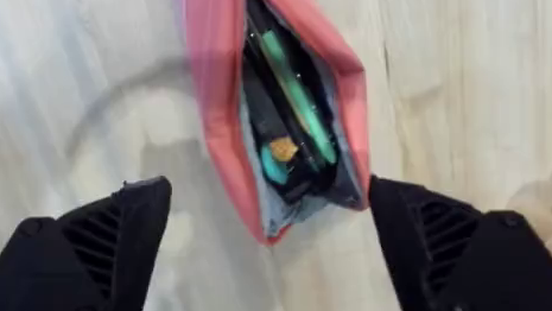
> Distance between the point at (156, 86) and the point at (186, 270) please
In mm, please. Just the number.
165
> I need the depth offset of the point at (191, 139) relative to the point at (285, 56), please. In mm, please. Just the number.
49
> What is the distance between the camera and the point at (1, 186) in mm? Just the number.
347
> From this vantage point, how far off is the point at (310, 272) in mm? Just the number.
407
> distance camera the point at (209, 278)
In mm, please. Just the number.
394
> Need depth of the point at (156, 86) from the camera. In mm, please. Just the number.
346
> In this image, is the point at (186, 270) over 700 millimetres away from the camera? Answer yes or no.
no
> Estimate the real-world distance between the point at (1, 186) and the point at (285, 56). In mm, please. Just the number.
251
